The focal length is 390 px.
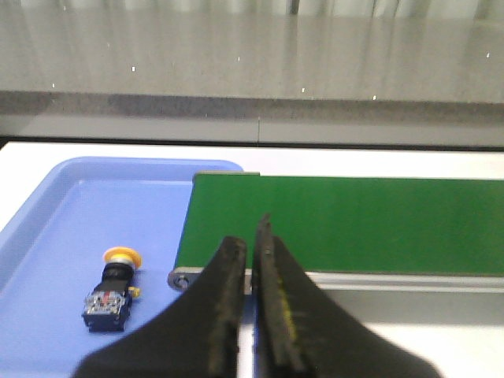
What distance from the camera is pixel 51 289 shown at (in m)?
0.398

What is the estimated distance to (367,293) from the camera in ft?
1.139

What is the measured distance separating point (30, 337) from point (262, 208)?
24.6 cm

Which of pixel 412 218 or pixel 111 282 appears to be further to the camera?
pixel 412 218

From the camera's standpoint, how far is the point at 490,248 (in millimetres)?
363

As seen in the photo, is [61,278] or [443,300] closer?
[443,300]

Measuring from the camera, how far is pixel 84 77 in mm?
654

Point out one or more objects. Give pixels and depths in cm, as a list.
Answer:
- button (112, 285): 36.6 cm
- green conveyor belt (346, 224): 39.3 cm
- blue tray (48, 206): 49.0 cm

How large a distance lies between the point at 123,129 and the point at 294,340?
0.625 metres

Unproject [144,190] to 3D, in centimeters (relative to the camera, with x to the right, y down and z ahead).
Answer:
(-15.1, 2.7, 54.1)

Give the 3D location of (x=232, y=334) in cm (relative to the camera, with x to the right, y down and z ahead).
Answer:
(-0.4, 3.0, 7.3)

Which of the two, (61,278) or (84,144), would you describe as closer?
(61,278)

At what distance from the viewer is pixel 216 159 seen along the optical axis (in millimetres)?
560

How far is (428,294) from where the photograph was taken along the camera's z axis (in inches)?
15.17

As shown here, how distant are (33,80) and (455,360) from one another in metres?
0.688

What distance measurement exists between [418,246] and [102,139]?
0.515 m

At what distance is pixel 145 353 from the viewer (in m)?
0.060

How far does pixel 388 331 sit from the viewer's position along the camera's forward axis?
1.218ft
